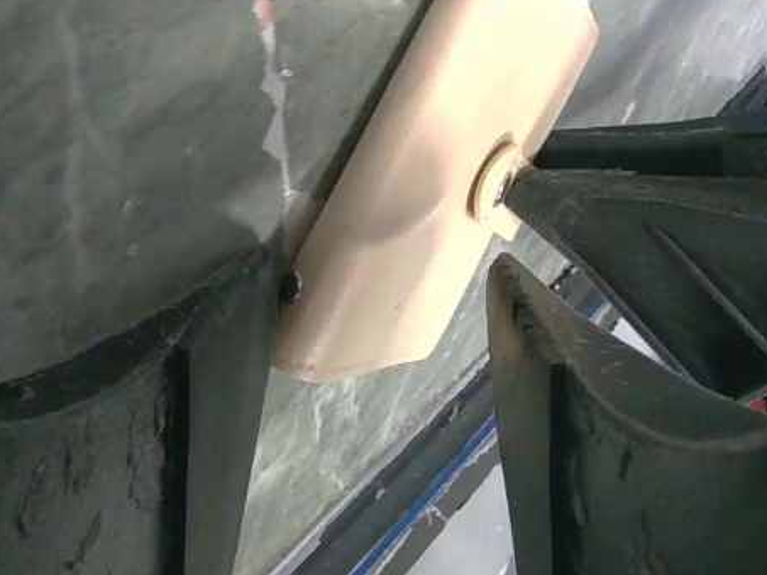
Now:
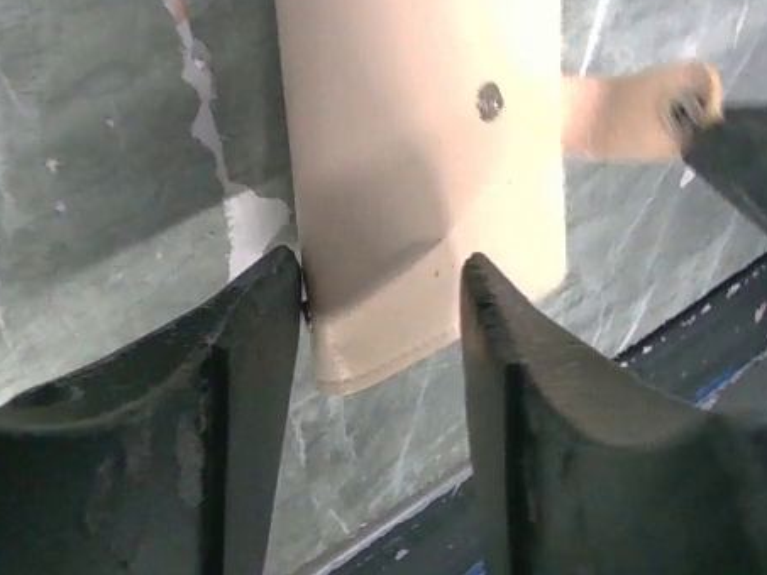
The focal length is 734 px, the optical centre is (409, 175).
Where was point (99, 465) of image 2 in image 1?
on the gripper
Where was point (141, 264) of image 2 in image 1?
hidden
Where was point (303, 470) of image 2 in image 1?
[317, 446]
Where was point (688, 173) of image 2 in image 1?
[627, 111]
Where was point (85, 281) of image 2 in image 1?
hidden
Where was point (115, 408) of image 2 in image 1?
on the gripper
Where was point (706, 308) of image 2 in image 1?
hidden
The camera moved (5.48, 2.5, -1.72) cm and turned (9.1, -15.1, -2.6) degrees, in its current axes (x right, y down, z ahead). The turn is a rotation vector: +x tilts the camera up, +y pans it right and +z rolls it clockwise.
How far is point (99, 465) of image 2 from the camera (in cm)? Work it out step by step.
Same point in image 1: it moves with the camera, so can't triangulate
Depth by eye ≈ 5.2 cm
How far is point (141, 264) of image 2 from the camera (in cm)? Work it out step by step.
Same point in image 1: hidden, so can't triangulate
Depth by eye ≈ 15.9 cm
